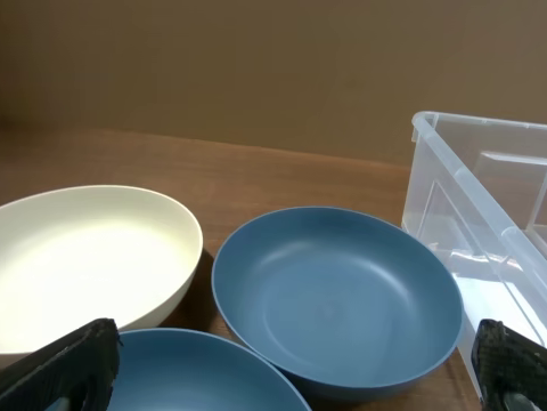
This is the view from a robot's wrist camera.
Prompt: Of the spot at pixel (540, 355) and the container at (525, 247), which lies nearer to the camera?
Response: The spot at pixel (540, 355)

Prompt: What's the distance from my viewpoint to the spot at pixel (325, 330)?
Response: 30.6 cm

Prompt: Report the point-to-point distance between the spot at pixel (402, 285) and the container at (525, 247).
Response: 14.6 cm

Prompt: From the camera, how far is the spot at pixel (470, 306)?
Response: 32.6 cm

Prompt: How far is the spot at pixel (499, 73) from where the picture was taken?
Response: 51.5 cm

Prompt: which is deeper the spot at pixel (174, 86) or the spot at pixel (313, 313)
Response: The spot at pixel (174, 86)

Prompt: In this picture, how far from the camera is the spot at pixel (402, 285)?
Response: 33.9 cm

